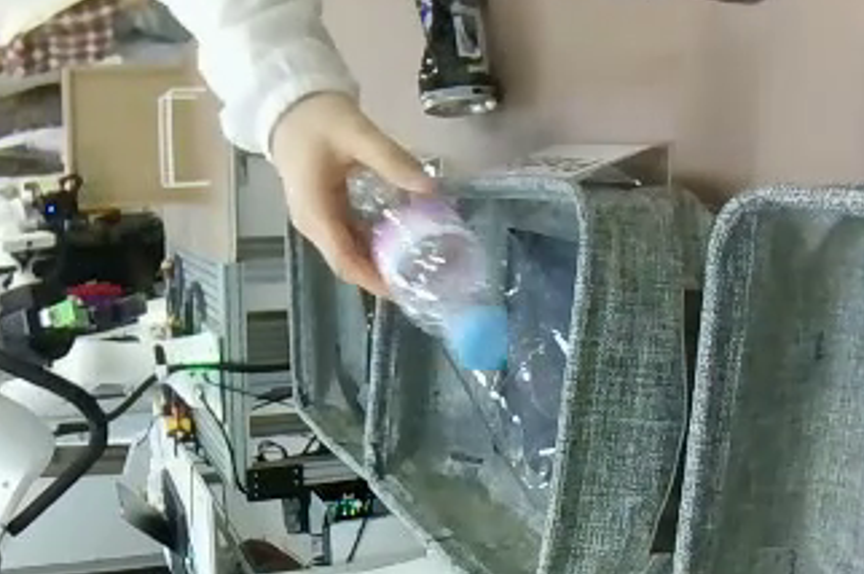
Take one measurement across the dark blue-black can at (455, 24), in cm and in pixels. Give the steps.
Physical size ≈ 4.6 cm
Edge pixels: (423, 28), (487, 22)
Apparent size = √((487 - 423)² + (28 - 22)²) = 64 px
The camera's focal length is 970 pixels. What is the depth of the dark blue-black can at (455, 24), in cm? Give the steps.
Distance from the camera = focal length × physical size / apparent size = 970 × 4.6 / 64 = 69.7 cm
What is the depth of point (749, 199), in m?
0.328
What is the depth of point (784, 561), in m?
0.405
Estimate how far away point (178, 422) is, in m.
2.543
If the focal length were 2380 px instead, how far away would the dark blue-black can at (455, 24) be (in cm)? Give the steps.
Distance from the camera = focal length × physical size / apparent size = 2380 × 4.6 / 64 = 171.1 cm
